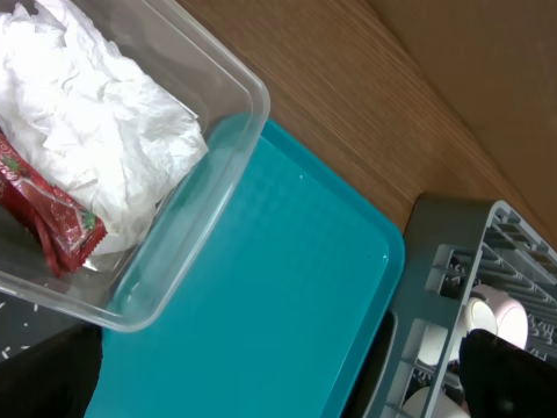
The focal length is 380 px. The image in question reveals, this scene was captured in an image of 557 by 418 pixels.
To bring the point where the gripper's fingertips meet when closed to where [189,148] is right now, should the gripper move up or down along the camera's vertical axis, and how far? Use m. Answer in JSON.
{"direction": "up", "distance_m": 0.081}

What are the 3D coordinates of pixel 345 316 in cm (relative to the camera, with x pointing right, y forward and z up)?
(8.1, 45.7, -13.1)

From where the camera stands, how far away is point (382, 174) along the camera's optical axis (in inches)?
18.99

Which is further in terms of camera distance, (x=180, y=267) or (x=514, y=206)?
(x=514, y=206)

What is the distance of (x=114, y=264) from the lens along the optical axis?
314mm

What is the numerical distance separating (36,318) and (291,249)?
23.7 cm

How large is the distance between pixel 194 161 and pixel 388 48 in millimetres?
319

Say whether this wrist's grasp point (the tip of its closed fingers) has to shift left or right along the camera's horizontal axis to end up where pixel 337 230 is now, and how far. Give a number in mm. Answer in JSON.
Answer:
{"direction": "right", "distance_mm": 68}

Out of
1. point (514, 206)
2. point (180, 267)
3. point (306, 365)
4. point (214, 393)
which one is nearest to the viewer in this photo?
point (180, 267)

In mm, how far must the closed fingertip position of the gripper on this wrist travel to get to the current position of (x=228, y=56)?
205

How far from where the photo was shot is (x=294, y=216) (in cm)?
40.8

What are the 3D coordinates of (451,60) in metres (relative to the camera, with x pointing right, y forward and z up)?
(0.221, 0.474, 0.188)

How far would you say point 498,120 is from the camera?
527 millimetres

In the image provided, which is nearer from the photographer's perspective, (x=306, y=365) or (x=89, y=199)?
(x=89, y=199)

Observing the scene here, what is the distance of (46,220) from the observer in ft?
0.811

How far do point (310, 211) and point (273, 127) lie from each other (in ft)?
0.342

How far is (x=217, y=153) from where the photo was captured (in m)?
0.297

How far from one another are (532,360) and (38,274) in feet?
1.020

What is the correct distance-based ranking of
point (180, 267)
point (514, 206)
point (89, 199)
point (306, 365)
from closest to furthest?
1. point (180, 267)
2. point (89, 199)
3. point (306, 365)
4. point (514, 206)

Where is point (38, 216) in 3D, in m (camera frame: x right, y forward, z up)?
(-0.155, 0.244, -0.005)

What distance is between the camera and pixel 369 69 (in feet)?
1.507

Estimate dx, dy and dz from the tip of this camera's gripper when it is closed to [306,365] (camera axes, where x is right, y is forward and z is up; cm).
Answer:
(3.2, 33.4, -14.5)

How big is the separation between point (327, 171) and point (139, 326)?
0.255m

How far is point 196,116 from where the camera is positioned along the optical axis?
0.974 feet

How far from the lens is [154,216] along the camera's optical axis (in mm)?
314

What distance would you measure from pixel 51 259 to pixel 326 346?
312 mm

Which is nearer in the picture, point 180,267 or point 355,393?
point 180,267
